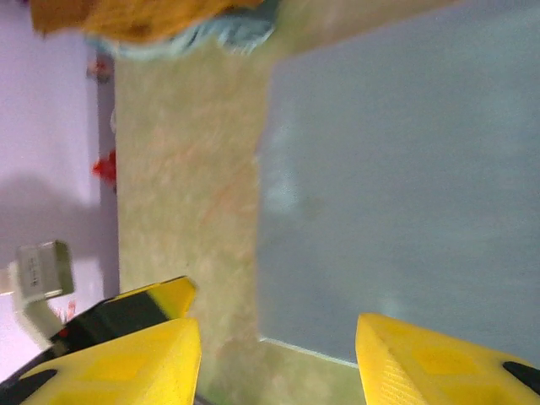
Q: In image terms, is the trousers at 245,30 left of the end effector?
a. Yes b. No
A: a. Yes
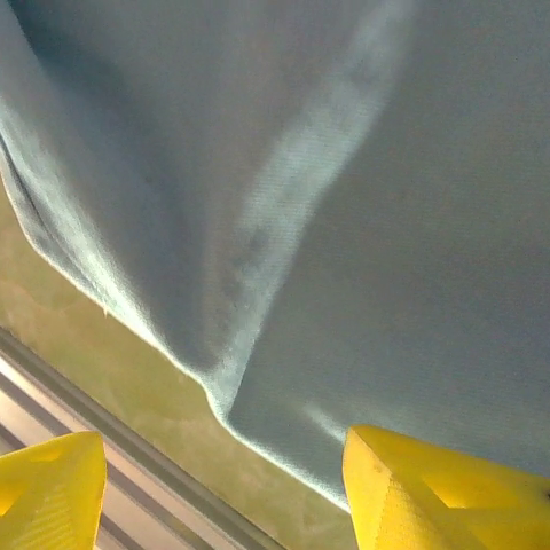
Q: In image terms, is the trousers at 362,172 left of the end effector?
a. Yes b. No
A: b. No
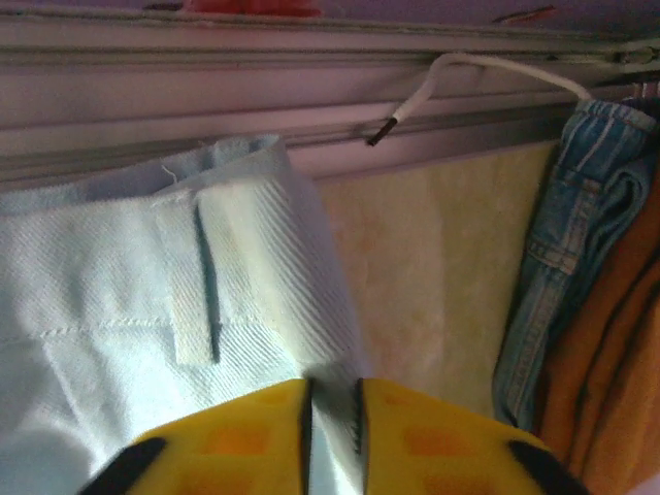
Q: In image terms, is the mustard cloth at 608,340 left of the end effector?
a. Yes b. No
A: b. No
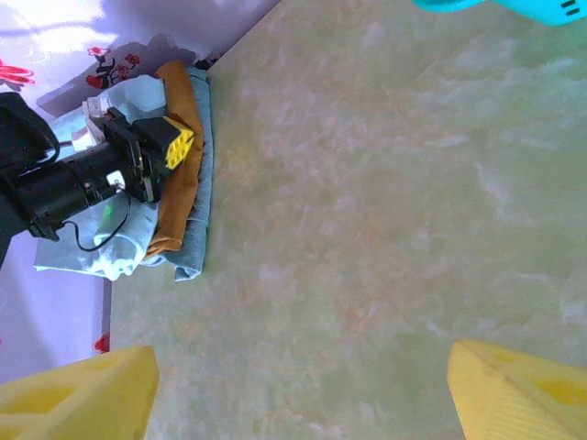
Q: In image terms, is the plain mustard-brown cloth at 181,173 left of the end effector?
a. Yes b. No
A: a. Yes
